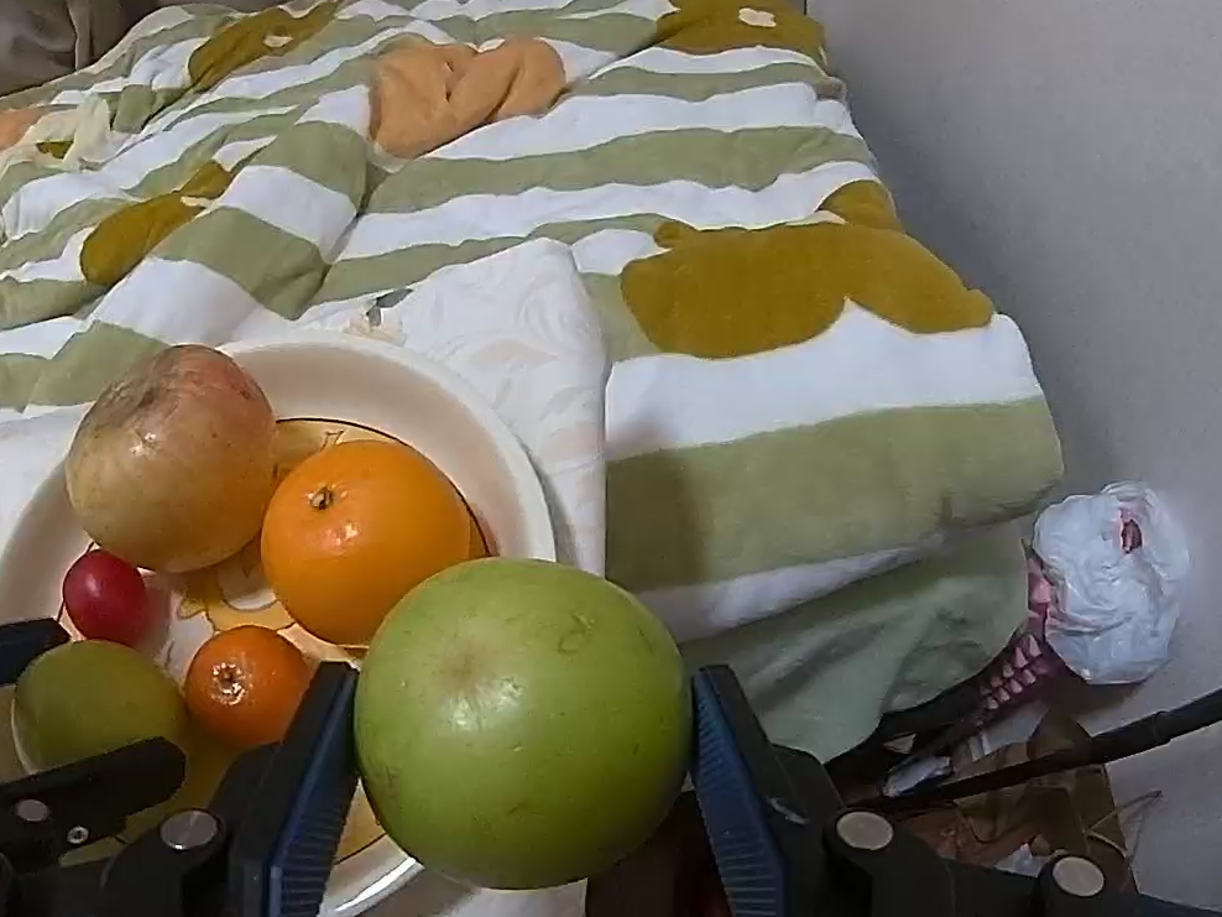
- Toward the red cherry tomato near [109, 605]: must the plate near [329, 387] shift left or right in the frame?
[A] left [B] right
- [A]
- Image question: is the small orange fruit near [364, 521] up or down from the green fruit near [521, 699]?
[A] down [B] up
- [B]
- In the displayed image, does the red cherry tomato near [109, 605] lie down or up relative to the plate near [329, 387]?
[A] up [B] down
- [B]
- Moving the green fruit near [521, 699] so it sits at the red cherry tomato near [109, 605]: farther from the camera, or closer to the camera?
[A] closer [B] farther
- [B]
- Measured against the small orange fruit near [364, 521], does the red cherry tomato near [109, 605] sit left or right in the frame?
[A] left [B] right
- [A]
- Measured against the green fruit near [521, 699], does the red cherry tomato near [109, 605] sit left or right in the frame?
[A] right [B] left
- [B]
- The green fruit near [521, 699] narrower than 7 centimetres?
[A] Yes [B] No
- [A]
